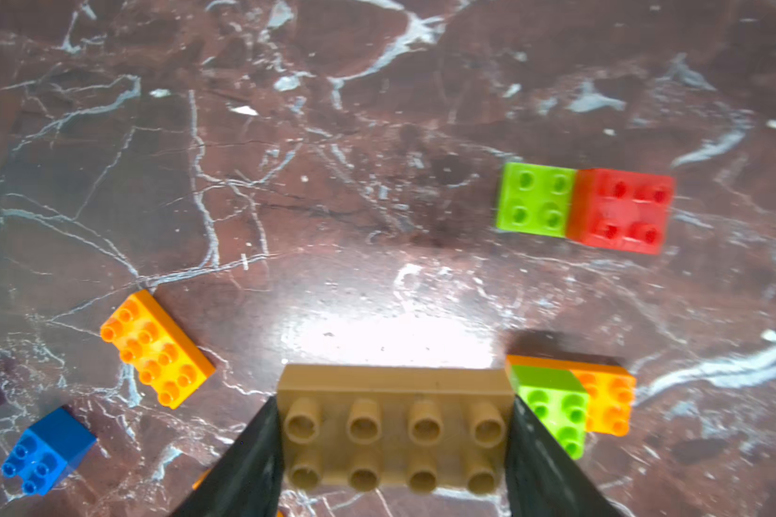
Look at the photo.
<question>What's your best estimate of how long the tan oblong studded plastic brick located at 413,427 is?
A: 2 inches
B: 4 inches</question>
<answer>A: 2 inches</answer>
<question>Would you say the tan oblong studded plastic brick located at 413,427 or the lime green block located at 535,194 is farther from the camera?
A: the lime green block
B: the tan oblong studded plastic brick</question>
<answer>A: the lime green block</answer>
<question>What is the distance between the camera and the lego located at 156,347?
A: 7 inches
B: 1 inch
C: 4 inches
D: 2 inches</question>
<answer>A: 7 inches</answer>
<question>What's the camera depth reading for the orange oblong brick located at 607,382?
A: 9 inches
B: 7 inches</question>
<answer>B: 7 inches</answer>
